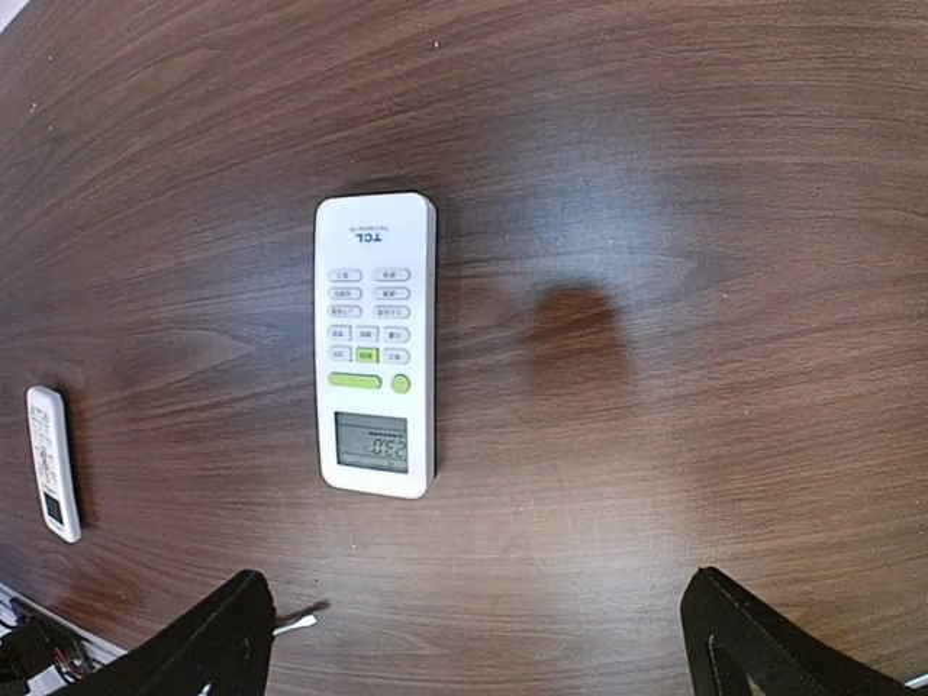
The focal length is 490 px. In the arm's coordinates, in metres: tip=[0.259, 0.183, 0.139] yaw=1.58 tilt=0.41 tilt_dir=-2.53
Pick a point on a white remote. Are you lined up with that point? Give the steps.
White remote: pixel (374, 239)
Spot straight below the gripper: (546, 441)
Error right in the picture ≈ -0.072 m
Error up in the picture ≈ 0.092 m
Picture right, in the arm's axes = (cos(yaw), sin(yaw)) = (cos(1.58), sin(1.58)) = (-0.009, 1.000)
Picture up, in the arm's axes = (-sin(yaw), cos(yaw)) = (-1.000, -0.009)
Move = error right · picture right + error up · picture up = -0.072 · (-0.009, 1.000) + 0.092 · (-1.000, -0.009) = (-0.091, -0.073) m
Goal = tip + move = (0.259, 0.183) + (-0.091, -0.073) = (0.168, 0.110) m
Distance to move = √((-0.091)² + (-0.073)²) = 0.117 m
Lined up (within 0.02 m)? 0.117 ≥ 0.02, so no
